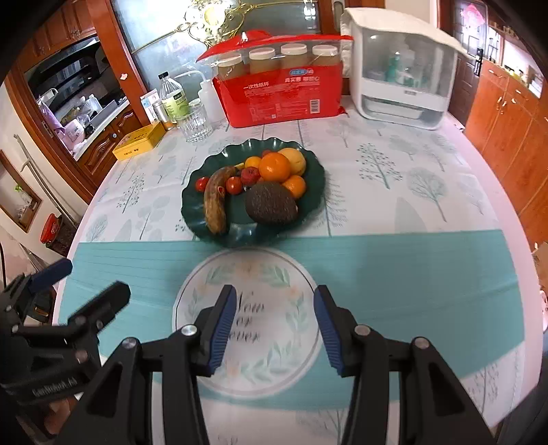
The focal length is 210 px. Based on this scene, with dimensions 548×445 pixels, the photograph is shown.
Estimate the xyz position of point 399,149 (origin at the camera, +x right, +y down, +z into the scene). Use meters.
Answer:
(0.265, -0.182, 0.360)

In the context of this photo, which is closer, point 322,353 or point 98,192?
point 322,353

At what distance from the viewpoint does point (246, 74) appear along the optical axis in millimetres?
345

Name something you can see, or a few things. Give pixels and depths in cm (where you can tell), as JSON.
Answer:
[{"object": "browned banana", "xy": [214, 200], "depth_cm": 30.6}, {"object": "avocado", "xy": [270, 203], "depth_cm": 26.2}, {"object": "dark green wavy plate", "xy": [192, 205], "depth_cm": 33.4}, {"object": "white dispenser box", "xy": [400, 68]}, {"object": "round printed coaster", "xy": [253, 342], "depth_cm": 22.9}, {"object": "yellow tin", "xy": [138, 140], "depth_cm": 48.7}]

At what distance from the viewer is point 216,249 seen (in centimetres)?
30.4

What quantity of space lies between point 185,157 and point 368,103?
1.534ft

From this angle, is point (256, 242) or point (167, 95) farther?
point (167, 95)

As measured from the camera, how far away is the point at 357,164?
0.35m

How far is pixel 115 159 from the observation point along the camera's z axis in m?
1.19

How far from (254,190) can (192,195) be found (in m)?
0.14

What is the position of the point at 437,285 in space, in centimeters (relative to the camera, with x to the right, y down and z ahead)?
(22.7, 7.0, 22.0)

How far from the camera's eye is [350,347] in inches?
2.73

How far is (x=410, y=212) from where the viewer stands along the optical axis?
28.4 cm

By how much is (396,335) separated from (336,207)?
20.3 centimetres

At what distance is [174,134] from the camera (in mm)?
541

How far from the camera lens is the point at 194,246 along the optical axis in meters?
0.31

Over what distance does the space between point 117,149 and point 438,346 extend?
90.7 cm

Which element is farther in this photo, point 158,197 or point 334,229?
point 158,197
